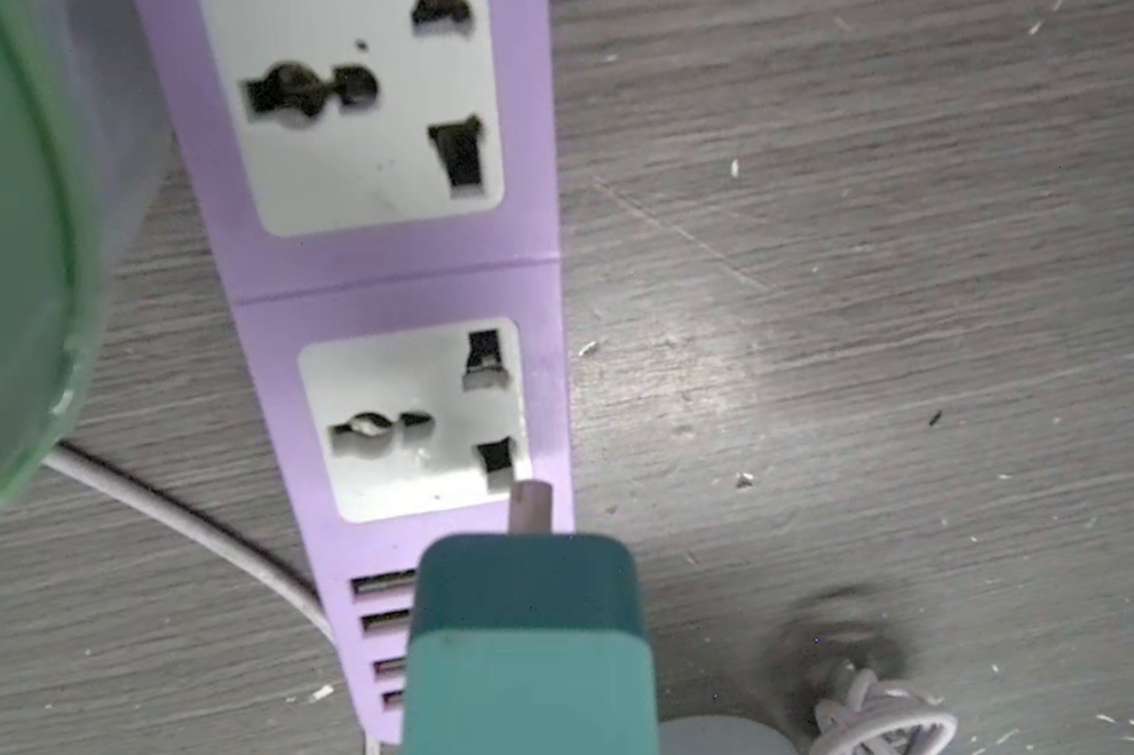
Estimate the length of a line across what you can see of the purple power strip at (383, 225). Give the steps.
Real size ≈ 4.5 cm
Endpoints: (221, 275), (555, 173)
Apparent size = √((555 - 221)² + (275 - 173)²) = 349 px
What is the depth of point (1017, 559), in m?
0.20
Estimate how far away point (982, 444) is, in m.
0.18
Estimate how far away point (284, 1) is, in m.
0.09
